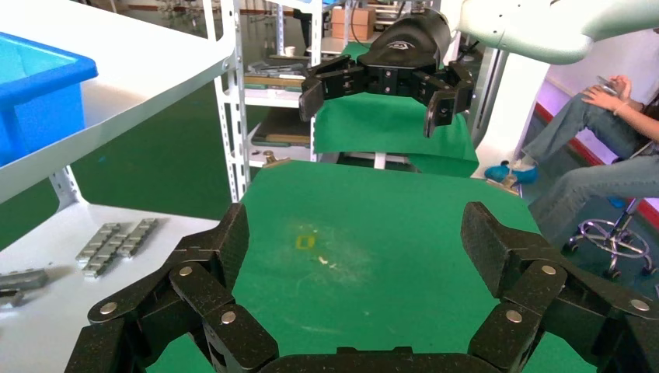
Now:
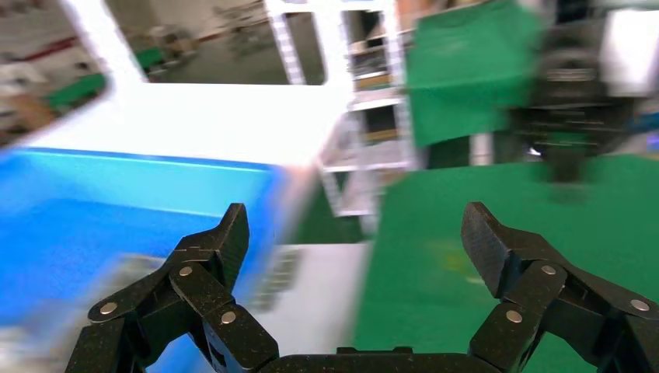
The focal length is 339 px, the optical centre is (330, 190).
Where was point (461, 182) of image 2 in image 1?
[338, 176]
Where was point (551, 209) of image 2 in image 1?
[407, 210]
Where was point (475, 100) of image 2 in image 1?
[379, 120]
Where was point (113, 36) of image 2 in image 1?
out of view
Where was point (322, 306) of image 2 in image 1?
hidden
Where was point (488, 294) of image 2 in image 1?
[328, 274]
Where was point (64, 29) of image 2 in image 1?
out of view
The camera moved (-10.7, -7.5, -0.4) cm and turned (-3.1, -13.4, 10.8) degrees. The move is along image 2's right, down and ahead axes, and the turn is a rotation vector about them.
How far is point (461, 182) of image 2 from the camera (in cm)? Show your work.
Match in image 1: (338, 176)
Lens distortion: small
With the camera's turn undone = (338, 176) rotated by (3.1, 13.4, -10.8) degrees = (414, 148)
Disparity in x = 414 - 461 = -47 px
Pixels from centre = 414 - 330 = 84 px
Depth = (focal length × move right - pixels from centre × move ahead) / disparity = (339 × (-10.7) - 84 × (-0.4)) / (-47) = (-3627.3 - (-33.6)) / (-47) = -3593.7 / (-47) = 76.5 cm
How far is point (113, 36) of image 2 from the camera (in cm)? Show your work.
Match in image 1: out of view, so can't triangulate
Estimated depth ≈ 70.6 cm
